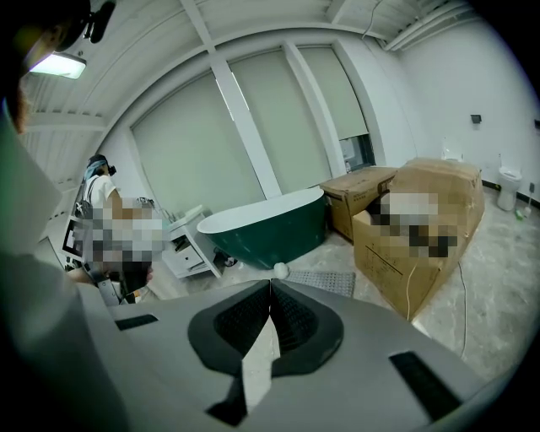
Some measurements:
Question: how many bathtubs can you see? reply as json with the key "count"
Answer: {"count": 1}

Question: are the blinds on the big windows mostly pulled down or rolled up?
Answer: mostly pulled down

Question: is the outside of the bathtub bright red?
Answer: no, it's dark green

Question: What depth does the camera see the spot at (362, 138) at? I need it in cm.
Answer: 165.5 centimetres, roughly.

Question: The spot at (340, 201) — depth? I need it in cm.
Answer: Around 98.0 centimetres.

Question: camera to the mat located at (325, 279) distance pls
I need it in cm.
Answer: 88.6 centimetres from the camera.

